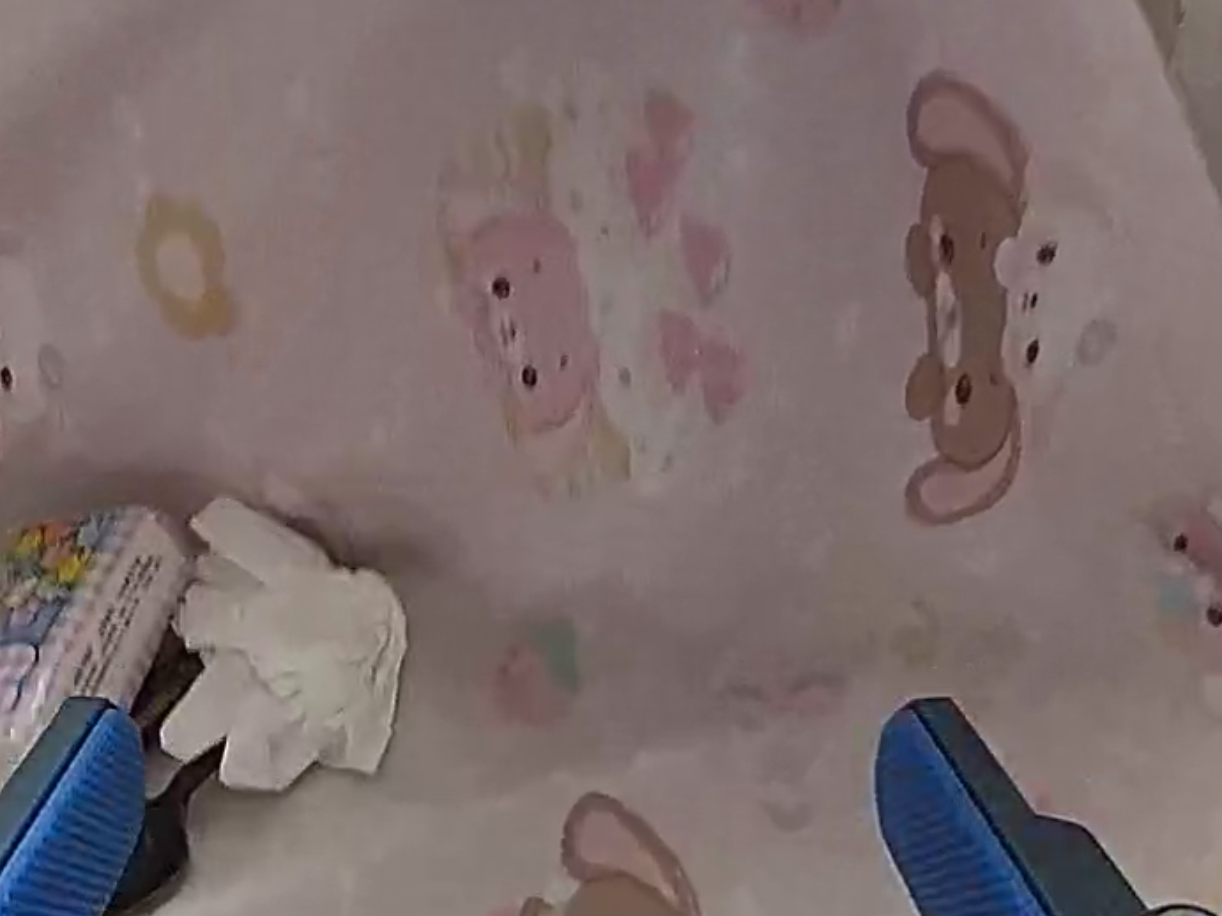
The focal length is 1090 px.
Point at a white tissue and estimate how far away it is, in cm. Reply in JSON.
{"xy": [301, 642], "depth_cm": 24.0}
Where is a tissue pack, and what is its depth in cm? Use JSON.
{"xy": [66, 610], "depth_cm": 22.6}
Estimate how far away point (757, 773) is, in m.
0.235
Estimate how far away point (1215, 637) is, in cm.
24.2
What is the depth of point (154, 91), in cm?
20.6
